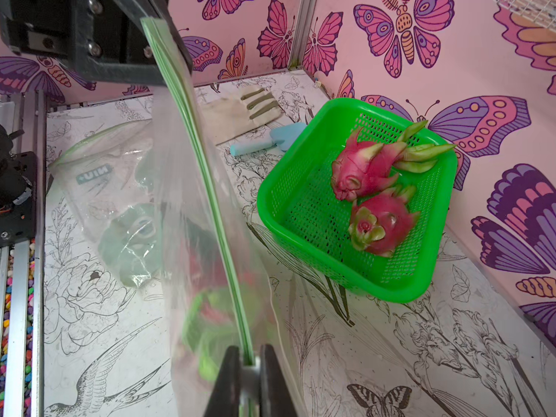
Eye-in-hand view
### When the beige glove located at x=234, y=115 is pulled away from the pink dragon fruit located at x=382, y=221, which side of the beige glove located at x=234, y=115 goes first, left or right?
Left.

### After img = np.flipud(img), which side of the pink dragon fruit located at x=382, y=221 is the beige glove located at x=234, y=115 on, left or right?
Left.

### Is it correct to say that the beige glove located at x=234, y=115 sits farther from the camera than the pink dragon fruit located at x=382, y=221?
Yes.

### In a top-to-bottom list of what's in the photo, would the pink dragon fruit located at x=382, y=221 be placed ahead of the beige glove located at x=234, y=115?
No.

